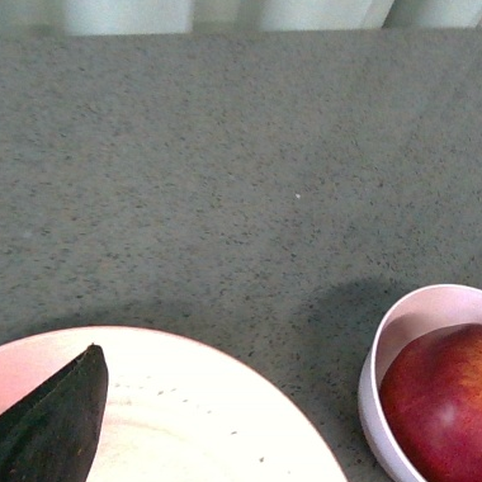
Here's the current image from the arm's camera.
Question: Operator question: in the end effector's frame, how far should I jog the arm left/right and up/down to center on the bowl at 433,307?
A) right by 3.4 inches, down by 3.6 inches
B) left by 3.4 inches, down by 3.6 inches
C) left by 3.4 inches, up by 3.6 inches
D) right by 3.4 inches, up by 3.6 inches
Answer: A

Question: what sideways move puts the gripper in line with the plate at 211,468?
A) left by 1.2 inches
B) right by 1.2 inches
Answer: A

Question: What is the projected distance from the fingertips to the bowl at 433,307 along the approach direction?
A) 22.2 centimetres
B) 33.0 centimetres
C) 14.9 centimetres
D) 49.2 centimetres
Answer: C

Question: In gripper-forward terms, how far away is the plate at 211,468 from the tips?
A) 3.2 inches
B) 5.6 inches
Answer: A

